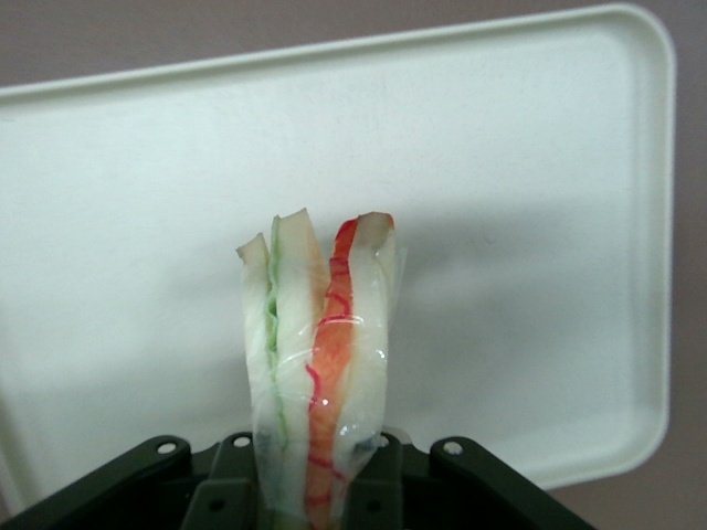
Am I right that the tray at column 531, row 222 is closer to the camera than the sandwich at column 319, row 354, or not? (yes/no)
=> No
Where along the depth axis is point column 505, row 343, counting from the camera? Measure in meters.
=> 0.248
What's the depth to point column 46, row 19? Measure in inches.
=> 7.5
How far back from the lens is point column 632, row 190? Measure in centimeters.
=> 23.8
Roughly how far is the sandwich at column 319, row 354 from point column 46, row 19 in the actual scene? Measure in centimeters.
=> 20.2
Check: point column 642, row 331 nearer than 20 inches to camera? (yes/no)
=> Yes
